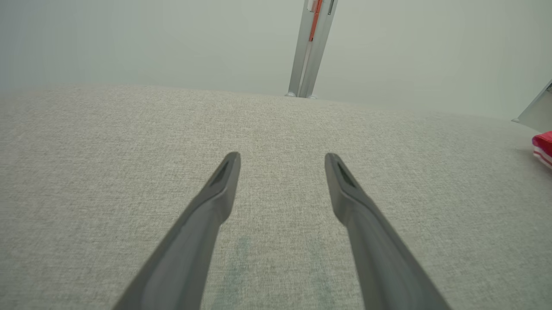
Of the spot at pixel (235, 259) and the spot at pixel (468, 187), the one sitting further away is the spot at pixel (468, 187).
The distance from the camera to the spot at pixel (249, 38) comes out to 0.56 metres.
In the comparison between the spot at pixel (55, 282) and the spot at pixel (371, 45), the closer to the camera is the spot at pixel (55, 282).
